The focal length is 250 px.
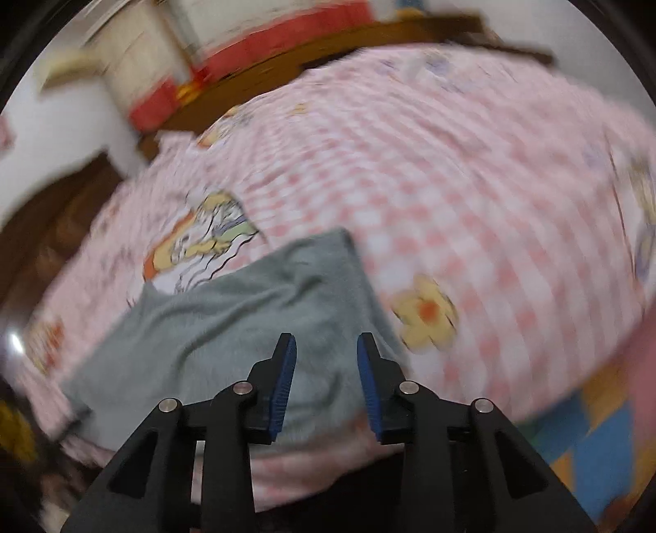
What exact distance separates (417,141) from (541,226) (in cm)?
20.0

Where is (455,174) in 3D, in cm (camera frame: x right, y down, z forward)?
(13.1, -10.5, 22.3)

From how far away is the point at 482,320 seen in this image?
0.473 ft

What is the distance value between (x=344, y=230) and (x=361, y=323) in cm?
8.6

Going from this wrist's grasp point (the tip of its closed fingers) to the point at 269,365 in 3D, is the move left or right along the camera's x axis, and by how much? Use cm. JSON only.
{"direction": "left", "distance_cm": 2.4}

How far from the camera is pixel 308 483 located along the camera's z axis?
0.160 metres

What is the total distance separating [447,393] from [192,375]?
205 millimetres

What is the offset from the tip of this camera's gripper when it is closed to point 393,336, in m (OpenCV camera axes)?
(0.042, 0.004, 0.032)

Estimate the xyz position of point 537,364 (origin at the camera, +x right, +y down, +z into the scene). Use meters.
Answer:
(0.147, 0.063, 0.124)

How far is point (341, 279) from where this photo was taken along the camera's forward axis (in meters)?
0.187

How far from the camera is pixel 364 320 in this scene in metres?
0.166

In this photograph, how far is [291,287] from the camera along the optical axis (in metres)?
0.200

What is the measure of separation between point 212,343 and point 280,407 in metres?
0.150

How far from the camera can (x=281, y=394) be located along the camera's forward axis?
0.082 meters

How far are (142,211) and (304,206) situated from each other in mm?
547

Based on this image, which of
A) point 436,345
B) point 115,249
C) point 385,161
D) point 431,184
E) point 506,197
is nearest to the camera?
point 436,345

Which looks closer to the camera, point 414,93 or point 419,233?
point 419,233

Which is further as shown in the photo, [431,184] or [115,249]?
[115,249]

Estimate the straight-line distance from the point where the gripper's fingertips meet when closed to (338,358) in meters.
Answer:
0.037

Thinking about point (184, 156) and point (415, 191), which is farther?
point (184, 156)

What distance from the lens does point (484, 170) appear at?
20.7 cm

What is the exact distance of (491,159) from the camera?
21.2 cm

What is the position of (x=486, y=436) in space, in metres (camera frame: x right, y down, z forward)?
(0.045, 0.046, 0.050)

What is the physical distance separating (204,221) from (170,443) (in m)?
0.379

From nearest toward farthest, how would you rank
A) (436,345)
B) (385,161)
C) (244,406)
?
(244,406), (436,345), (385,161)

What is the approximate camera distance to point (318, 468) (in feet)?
0.471

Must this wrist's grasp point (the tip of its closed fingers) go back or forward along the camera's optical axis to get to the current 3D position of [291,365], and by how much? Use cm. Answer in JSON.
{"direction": "back", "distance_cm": 2.7}
